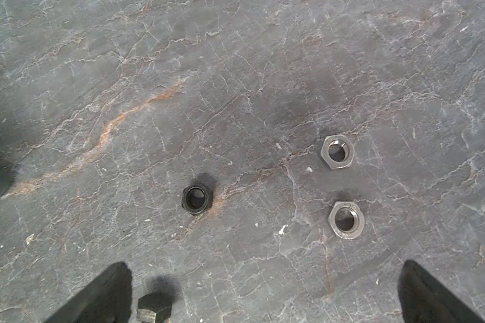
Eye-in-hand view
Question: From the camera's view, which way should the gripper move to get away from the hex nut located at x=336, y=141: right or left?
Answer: left

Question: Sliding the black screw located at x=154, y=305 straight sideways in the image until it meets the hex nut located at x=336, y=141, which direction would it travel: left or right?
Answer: right

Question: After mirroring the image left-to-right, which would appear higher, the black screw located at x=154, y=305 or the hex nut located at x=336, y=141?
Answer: the hex nut

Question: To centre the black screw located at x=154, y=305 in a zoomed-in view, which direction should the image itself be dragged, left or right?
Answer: right

